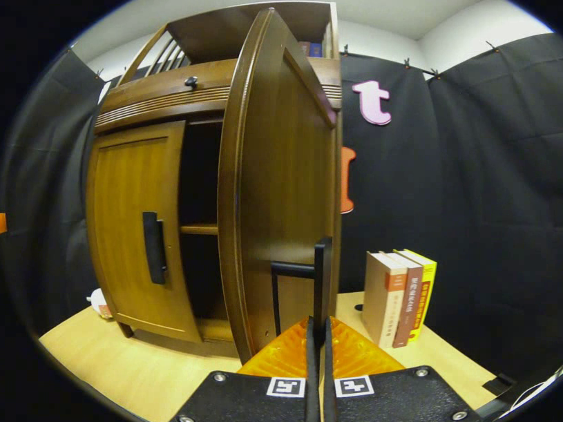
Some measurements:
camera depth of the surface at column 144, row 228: 14.2 inches
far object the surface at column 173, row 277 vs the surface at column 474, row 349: the surface at column 474, row 349
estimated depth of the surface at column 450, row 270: 32.5 inches
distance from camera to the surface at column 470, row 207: 29.6 inches
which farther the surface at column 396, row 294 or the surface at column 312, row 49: the surface at column 312, row 49
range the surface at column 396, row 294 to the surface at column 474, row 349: 30.9 inches
